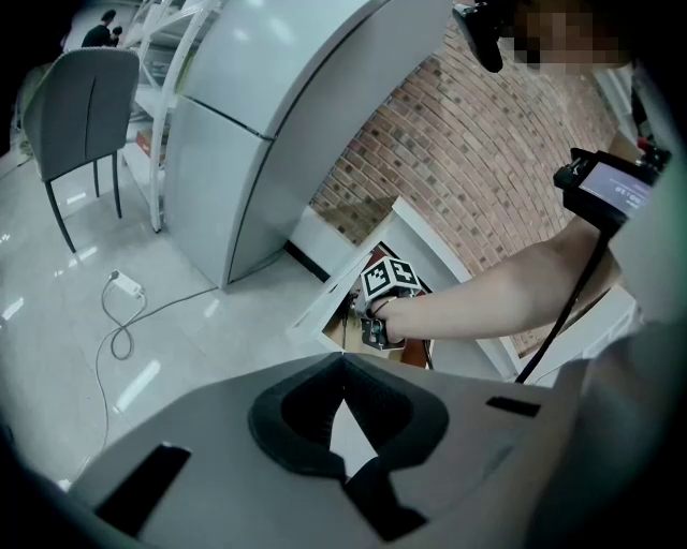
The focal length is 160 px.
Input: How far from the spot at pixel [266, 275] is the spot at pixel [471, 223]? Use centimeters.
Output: 120.5
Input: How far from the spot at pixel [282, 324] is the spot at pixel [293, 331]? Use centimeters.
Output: 8.3
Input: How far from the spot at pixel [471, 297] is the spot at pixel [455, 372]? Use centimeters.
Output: 84.1
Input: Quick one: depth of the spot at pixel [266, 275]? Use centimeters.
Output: 91.6
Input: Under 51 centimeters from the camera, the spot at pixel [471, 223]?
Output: no
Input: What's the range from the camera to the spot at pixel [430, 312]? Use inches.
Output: 8.4
